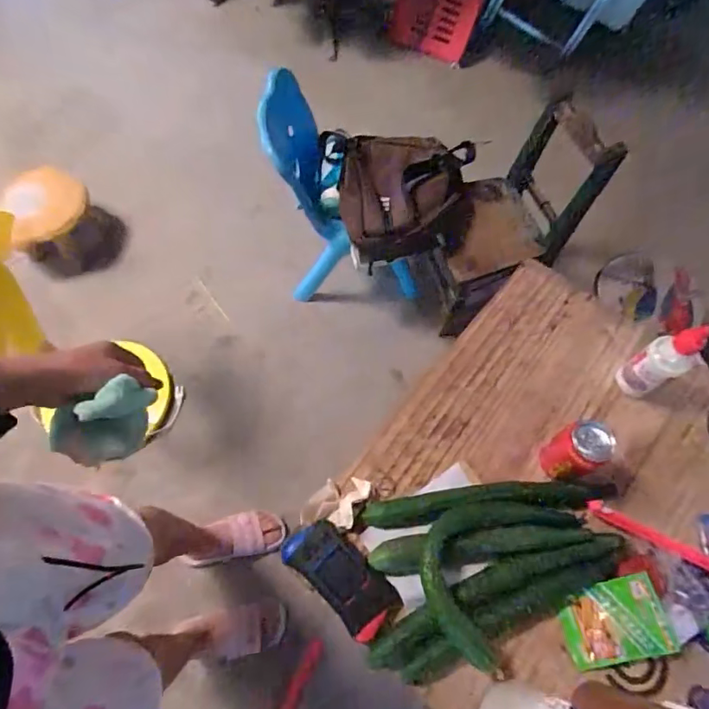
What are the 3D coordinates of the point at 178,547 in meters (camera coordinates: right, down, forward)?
(-0.344, 0.377, 0.974)

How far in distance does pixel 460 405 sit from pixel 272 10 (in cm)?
209.9

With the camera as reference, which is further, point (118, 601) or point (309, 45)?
point (309, 45)

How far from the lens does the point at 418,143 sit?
1.25m

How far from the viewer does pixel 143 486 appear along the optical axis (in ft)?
4.51

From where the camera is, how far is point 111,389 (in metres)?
0.47

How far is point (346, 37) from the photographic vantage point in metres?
2.10

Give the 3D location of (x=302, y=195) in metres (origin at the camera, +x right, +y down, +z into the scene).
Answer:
(-0.132, -0.401, 1.260)

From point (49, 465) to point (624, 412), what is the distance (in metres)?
1.35

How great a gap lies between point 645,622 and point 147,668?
658 mm

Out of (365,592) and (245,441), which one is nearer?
(365,592)

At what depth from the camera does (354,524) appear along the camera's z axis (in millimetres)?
696

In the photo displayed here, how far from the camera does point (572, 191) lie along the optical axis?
1.13 metres

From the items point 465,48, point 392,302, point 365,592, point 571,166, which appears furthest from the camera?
point 465,48

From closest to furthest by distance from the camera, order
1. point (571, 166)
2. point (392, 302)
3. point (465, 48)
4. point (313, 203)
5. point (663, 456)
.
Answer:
1. point (663, 456)
2. point (571, 166)
3. point (313, 203)
4. point (392, 302)
5. point (465, 48)

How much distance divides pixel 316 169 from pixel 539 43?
1.38m

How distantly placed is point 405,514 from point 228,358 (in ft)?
3.04

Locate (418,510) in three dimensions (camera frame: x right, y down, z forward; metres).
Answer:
(0.088, 0.216, 0.691)

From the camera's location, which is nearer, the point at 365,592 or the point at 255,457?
the point at 365,592

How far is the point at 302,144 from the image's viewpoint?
1253 millimetres

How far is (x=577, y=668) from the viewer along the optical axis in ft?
2.05

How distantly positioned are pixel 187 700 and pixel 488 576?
1.05 m

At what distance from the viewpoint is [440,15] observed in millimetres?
1940
